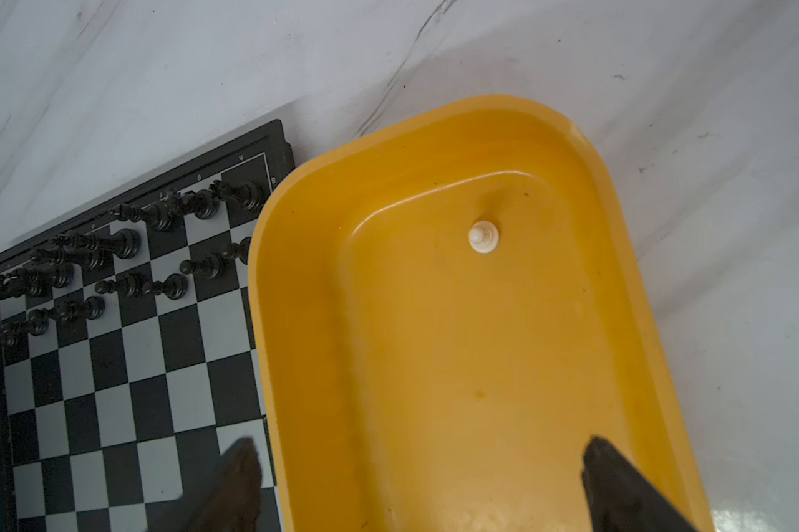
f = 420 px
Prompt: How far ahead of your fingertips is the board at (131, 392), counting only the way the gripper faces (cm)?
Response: 14.5cm

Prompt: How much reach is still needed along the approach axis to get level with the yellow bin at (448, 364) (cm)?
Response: 10.6cm

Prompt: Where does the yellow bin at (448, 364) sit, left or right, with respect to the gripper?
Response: right

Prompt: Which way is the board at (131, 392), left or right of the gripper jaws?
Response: left

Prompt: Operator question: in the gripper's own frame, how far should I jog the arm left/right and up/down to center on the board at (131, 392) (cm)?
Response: left: 19.1cm, down: 13.6cm

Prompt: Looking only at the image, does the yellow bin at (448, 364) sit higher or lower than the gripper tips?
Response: higher

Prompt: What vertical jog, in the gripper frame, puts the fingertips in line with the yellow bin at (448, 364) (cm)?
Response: down: 7.6cm

